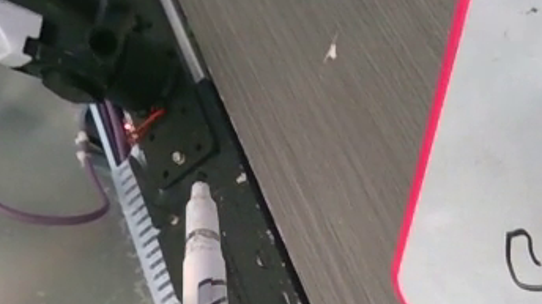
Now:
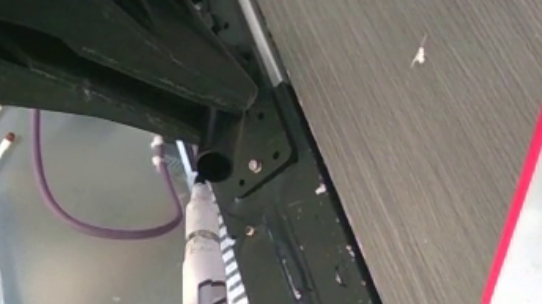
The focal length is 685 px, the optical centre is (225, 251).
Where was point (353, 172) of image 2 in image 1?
[273, 161]
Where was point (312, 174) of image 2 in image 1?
[233, 164]
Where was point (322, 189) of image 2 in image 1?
[243, 178]
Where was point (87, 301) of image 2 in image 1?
[10, 298]
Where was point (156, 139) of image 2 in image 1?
[81, 135]
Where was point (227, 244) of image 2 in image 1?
[152, 234]
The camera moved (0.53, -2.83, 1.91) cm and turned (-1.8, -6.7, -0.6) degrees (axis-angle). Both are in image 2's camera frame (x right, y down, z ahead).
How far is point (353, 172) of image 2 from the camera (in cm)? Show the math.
Same point in image 1: (273, 161)
Lens distortion: small
Without the rotation = (273, 161) rotated by (1.8, 6.7, 0.6) degrees = (356, 138)
Shift in y = 138 - 172 = -34 px
Pixels from centre = 138 - 251 = -113 px
Depth = (focal length * move down - pixels from centre * move ahead) / shift = (685 * (-2.83) - (-113) * 1.91) / (-34) = (-1938.55 - (-215.83)) / (-34) = -1722.72 / (-34) = 50.7 cm
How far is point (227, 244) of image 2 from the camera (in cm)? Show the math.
Same point in image 1: (152, 234)
Lens distortion: small
Without the rotation = (152, 234) rotated by (1.8, 6.7, 0.6) degrees = (233, 212)
Shift in y = 212 - 244 = -32 px
Pixels from centre = 212 - 251 = -39 px
Depth = (focal length * move down - pixels from centre * move ahead) / shift = (685 * (-2.83) - (-39) * 1.91) / (-32) = (-1938.55 - (-74.49)) / (-32) = -1864.06 / (-32) = 58.3 cm
